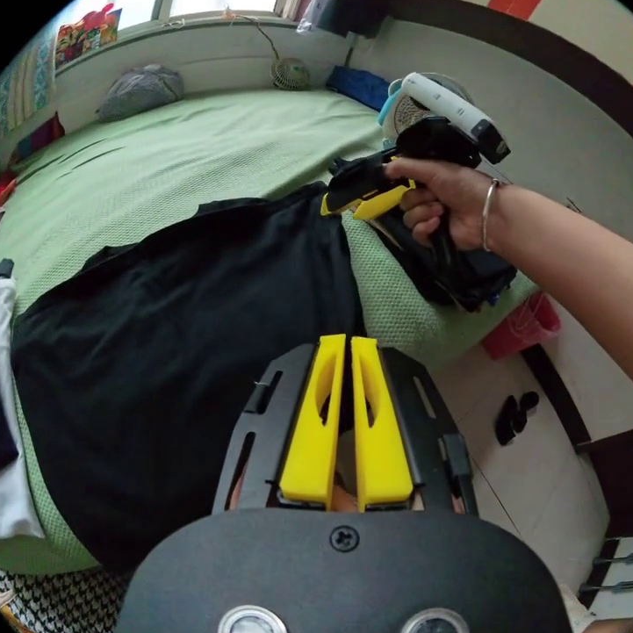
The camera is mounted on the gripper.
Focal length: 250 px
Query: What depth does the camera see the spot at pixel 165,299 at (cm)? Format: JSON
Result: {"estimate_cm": 28.8}
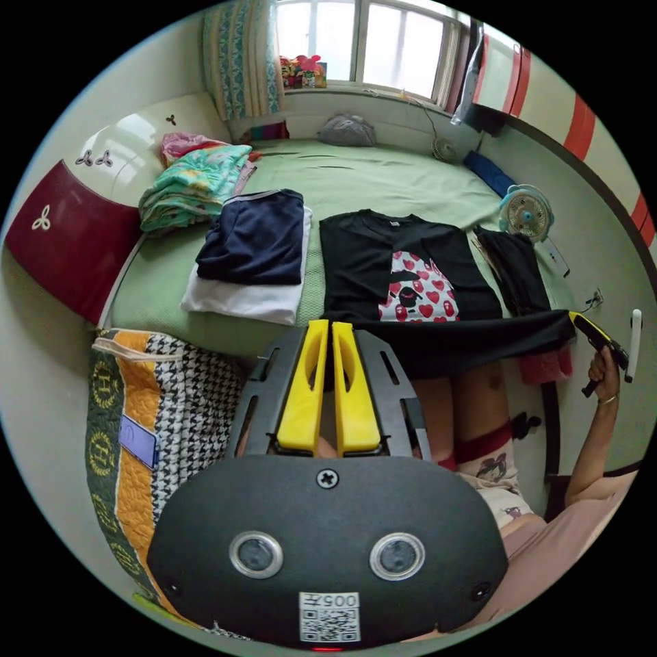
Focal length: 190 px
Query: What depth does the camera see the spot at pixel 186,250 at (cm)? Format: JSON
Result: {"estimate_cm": 50.0}
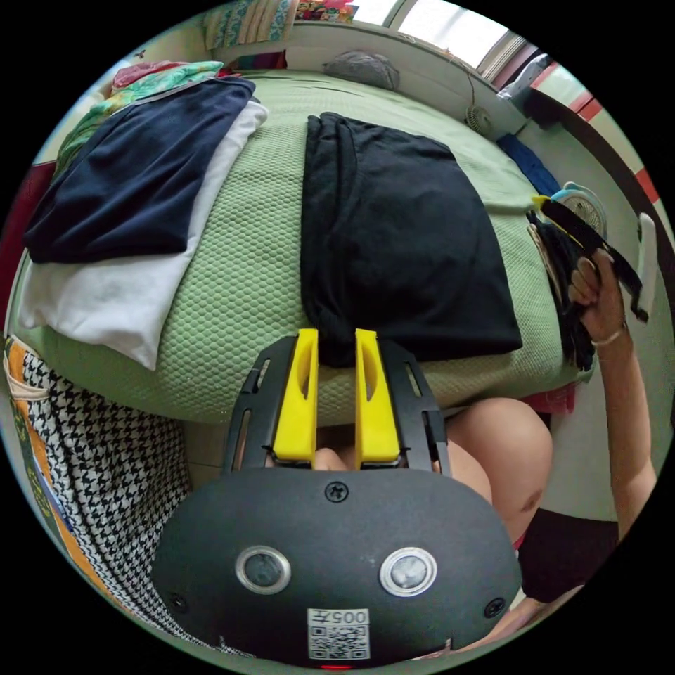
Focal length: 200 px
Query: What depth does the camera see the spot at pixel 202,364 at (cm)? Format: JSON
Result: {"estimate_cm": 14.8}
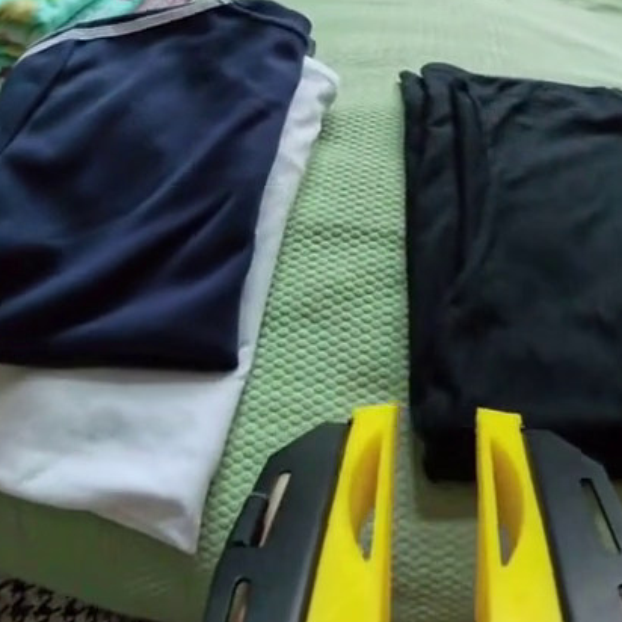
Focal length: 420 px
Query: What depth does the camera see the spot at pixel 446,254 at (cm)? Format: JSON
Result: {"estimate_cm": 28.8}
